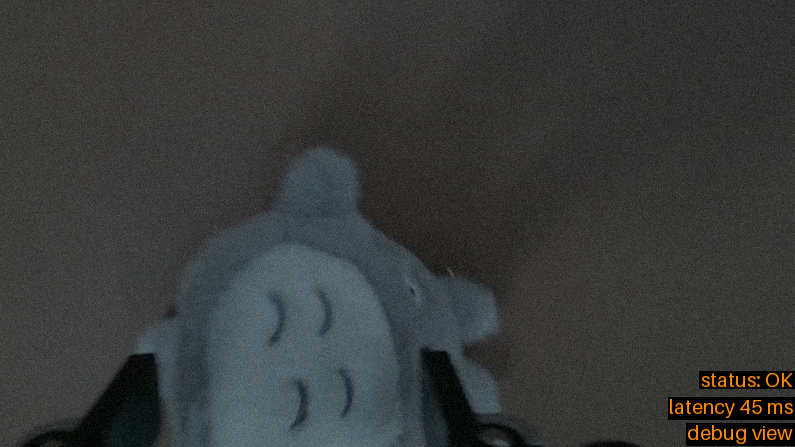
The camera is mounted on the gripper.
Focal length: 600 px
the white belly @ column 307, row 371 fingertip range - 18 mm
